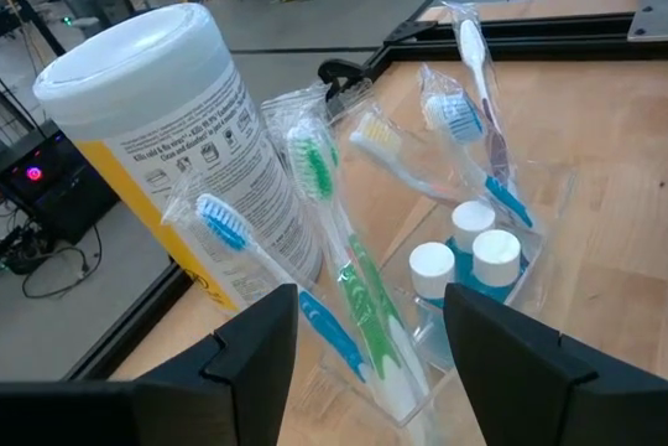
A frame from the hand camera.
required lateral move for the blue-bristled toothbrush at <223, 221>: left
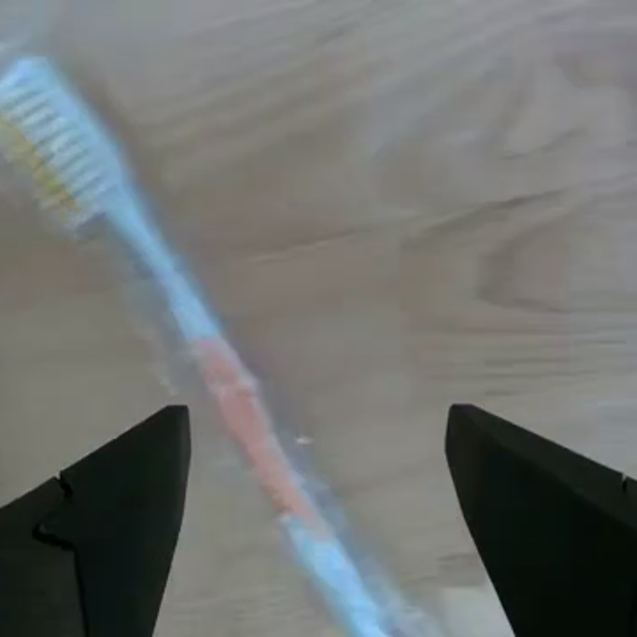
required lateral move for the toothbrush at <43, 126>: left
